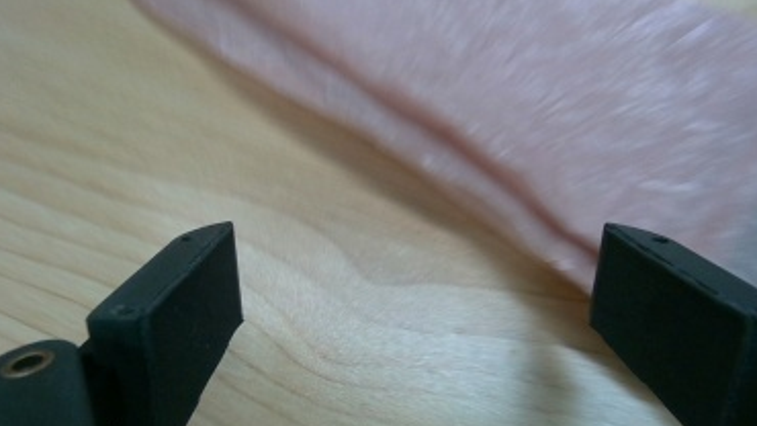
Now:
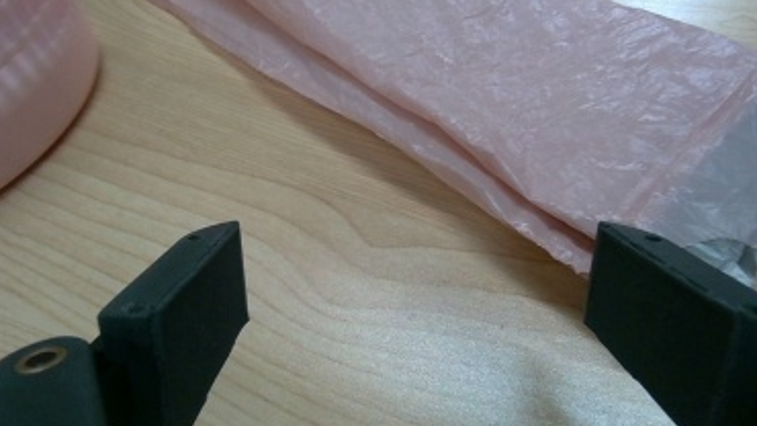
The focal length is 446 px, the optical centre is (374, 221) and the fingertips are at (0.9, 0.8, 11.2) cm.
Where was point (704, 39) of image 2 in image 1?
[745, 30]
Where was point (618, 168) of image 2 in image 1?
[669, 190]
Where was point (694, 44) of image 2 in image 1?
[734, 35]
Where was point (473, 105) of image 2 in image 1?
[491, 108]
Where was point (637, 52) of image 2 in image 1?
[671, 44]
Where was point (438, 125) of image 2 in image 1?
[453, 135]
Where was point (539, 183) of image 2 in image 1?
[575, 208]
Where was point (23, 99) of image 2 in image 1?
out of view
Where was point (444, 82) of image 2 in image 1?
[454, 79]
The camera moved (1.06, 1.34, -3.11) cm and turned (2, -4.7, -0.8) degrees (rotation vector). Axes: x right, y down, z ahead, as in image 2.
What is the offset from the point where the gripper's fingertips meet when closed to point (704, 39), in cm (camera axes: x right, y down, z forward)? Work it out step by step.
Match in image 1: (745, 30)
Lens distortion: small
Without the rotation = (745, 30) rotated by (-2, 4.7, 0.8) degrees = (808, 40)
Disparity in x = 808 - 704 = 104 px
Pixels from centre = 808 - 374 = 434 px
Depth = (focal length * move right - pixels from centre * move ahead) / disparity = (446 * 1.06 - 434 * (-3.11)) / 104 = (472.76 - (-1349.74)) / 104 = 1822.5 / 104 = 17.5 cm
Right of the camera ≈ 13.1 cm
Down from the camera ≈ -7.2 cm
Offset = (right, down, depth) - fingertips = (13.1, -7.2, 17.5) - (0.9, 0.8, 11.2) = (12.2, -8.0, 6.3) cm
Between the fingers? no
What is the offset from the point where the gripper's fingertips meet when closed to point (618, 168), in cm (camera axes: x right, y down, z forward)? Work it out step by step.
Match in image 1: (669, 190)
Lens distortion: small
Without the rotation = (669, 190) rotated by (-2, 4.7, 0.8) degrees = (724, 209)
Disparity in x = 724 - 618 = 106 px
Pixels from centre = 724 - 374 = 350 px
Depth = (focal length * move right - pixels from centre * move ahead) / disparity = (446 * 1.06 - 350 * (-3.11)) / 106 = (472.76 - (-1088.5)) / 106 = 1561.26 / 106 = 14.7 cm
Right of the camera = (x - centre x) * depth / focal length = (618 - 374) * 14.7 / 446 = 8.0 cm
Down from the camera = (y - centre y) * depth / focal length = (168 - 221) * 14.7 / 446 = -1.7 cm
Offset = (right, down, depth) - fingertips = (8.0, -1.7, 14.7) - (0.9, 0.8, 11.2) = (7.1, -2.5, 3.5) cm
Between the fingers? no
